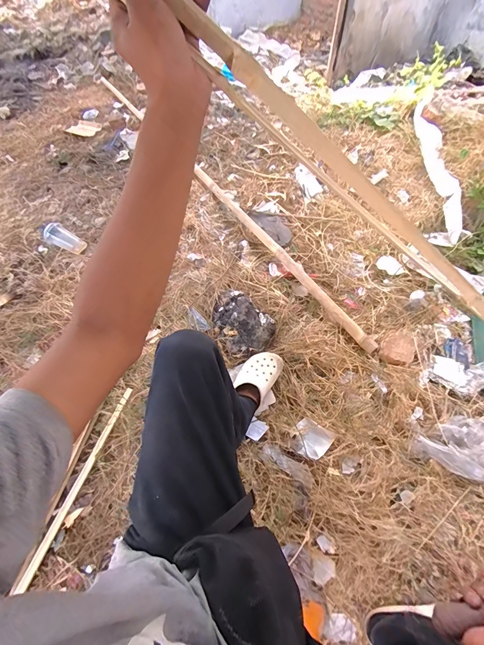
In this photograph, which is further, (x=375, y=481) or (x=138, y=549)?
(x=375, y=481)

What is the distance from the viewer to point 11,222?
1315 millimetres

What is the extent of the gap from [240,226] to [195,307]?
45.5cm

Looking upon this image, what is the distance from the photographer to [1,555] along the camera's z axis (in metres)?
0.195

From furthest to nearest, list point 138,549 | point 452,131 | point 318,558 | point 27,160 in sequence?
1. point 27,160
2. point 452,131
3. point 318,558
4. point 138,549

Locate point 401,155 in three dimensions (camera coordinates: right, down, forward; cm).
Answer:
(74.3, -77.8, 140.6)

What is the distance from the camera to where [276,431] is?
818 mm

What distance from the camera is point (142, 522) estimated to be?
1.521 ft

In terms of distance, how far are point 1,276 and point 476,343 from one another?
1.666 meters

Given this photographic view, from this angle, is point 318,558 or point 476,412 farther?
point 476,412

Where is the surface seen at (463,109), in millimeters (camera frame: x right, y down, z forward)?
(1003, -966, 1365)

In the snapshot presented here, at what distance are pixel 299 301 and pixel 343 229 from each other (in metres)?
0.433

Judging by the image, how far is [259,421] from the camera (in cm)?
85.4

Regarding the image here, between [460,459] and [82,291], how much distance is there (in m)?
0.885

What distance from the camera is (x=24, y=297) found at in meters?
1.086

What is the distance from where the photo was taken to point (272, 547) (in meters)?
0.453

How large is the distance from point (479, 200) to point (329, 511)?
1.271m

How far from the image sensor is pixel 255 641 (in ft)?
1.167

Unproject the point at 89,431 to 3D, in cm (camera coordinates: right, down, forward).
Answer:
(-42.7, 30.6, 84.7)

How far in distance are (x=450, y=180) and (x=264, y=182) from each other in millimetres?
775

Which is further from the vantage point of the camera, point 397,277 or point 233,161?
point 233,161

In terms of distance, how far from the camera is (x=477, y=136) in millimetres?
1277

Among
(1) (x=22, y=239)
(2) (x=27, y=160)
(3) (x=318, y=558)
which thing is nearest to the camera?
(3) (x=318, y=558)
